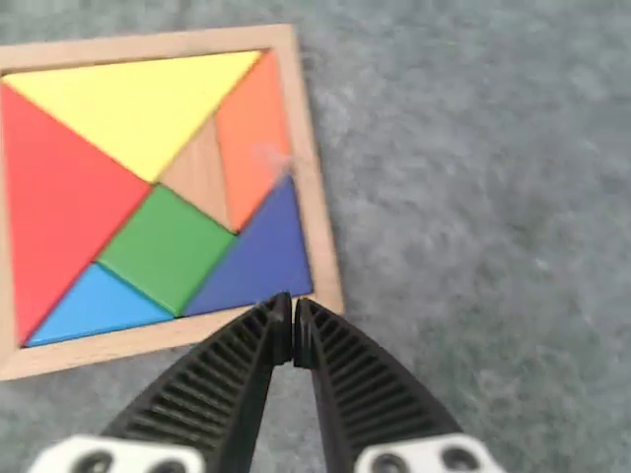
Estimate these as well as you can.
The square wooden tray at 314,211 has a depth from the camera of 17.9 centimetres.
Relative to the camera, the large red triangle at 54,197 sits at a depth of 16.6 centimetres.
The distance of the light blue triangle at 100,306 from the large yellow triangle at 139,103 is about 8.0 centimetres.
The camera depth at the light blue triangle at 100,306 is 16.0 centimetres.
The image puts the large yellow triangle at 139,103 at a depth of 17.8 centimetres.
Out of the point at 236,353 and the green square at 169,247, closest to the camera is the point at 236,353.
